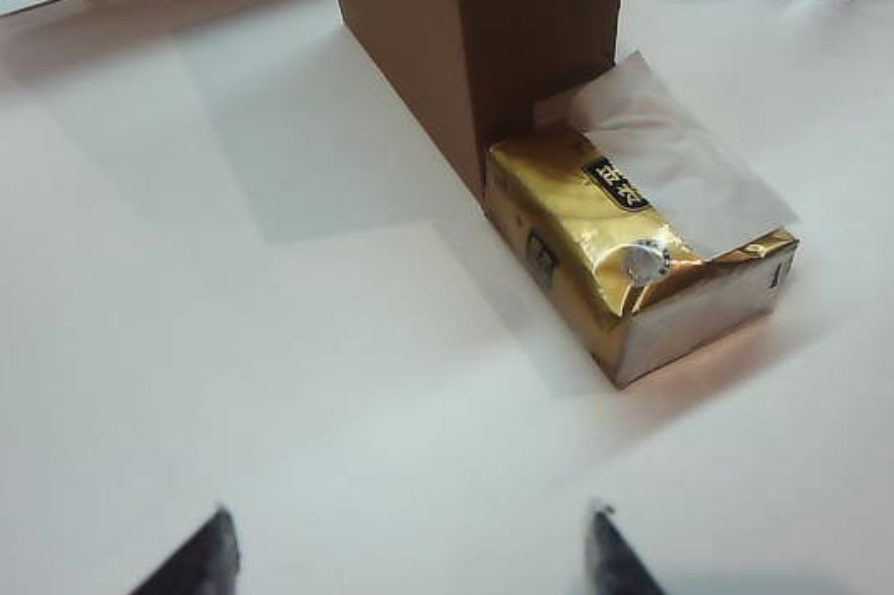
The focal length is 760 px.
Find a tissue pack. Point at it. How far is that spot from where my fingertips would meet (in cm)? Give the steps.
Where the fingertips would meet: pixel (408, 541), depth: about 9.5 cm
Tissue pack: pixel (628, 284), depth: about 34.3 cm
Ahead = object depth - fingertip depth = 34.3 - 9.5 = 24.8 cm
Right of the fingertips: about 7.4 cm
Down from the fingertips: about -1.6 cm
Distance = sqrt(ahead^2 + right^2 + down^2) = sqrt(24.8^2 + 7.4^2 + (-1.6)^2) = 25.9 cm
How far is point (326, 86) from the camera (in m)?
0.55
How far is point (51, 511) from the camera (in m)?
0.35
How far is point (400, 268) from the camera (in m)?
0.43
